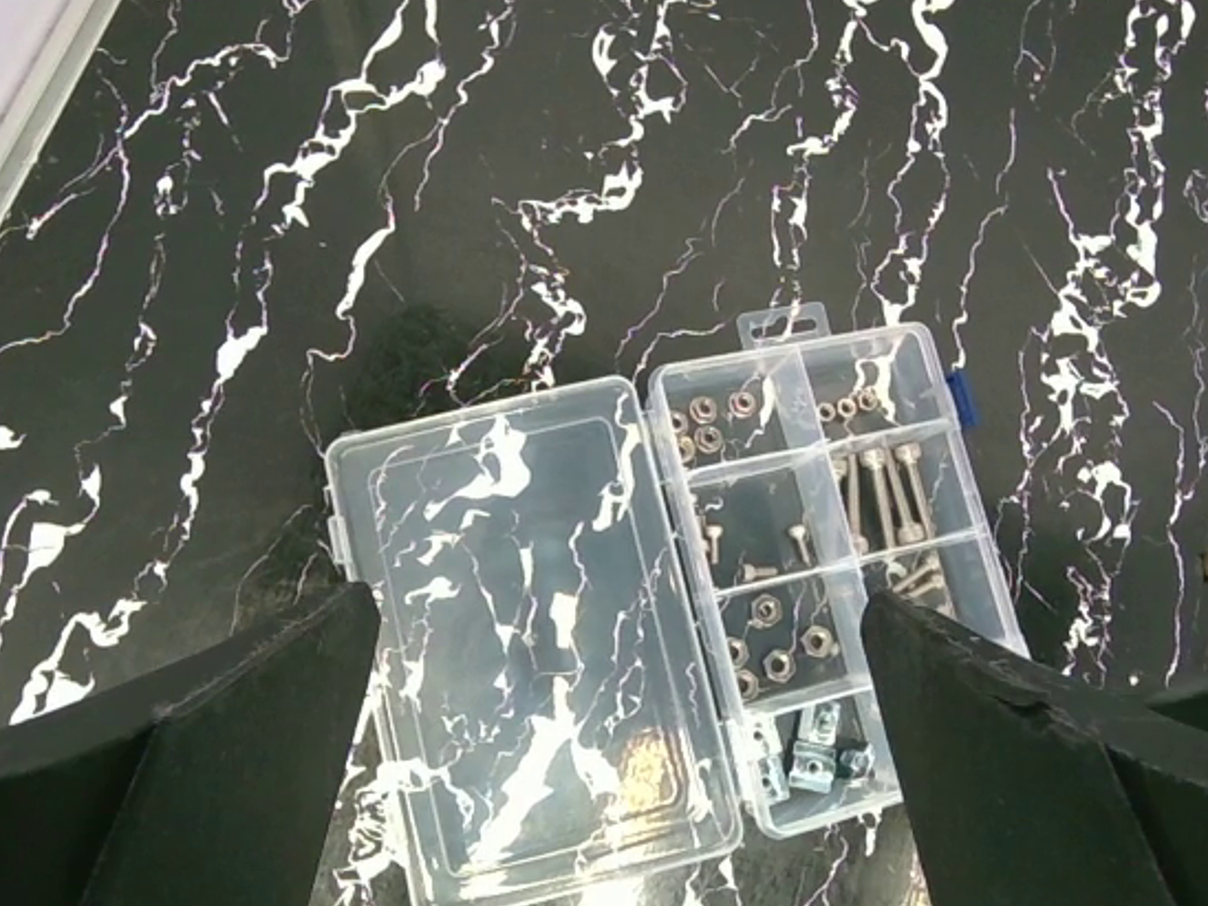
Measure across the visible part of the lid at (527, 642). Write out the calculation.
Actual size ≈ 20.9 cm
Edge pixels: (475, 409), (582, 884)
Size in pixels = √((582 − 475)² + (884 − 409)²) = 487 px
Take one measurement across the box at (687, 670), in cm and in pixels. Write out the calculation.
Actual size ≈ 21.3 cm
Edge pixels: (602, 379), (737, 842)
Size in pixels = √((737 − 602)² + (842 − 379)²) = 482 px
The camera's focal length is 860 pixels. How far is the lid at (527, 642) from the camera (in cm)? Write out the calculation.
Depth = focal length × actual size / size in pixels = 860 × 20.9 / 487 = 36.9 cm
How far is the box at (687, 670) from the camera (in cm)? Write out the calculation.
Depth = focal length × actual size / size in pixels = 860 × 21.3 / 482 = 38.0 cm
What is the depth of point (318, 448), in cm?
37.2
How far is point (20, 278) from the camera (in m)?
0.364
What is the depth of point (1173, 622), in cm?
42.7
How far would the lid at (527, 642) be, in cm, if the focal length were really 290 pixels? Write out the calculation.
Depth = focal length × actual size / size in pixels = 290 × 20.9 / 487 = 12.4 cm
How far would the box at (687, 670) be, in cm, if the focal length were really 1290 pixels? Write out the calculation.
Depth = focal length × actual size / size in pixels = 1290 × 21.3 / 482 = 57.0 cm
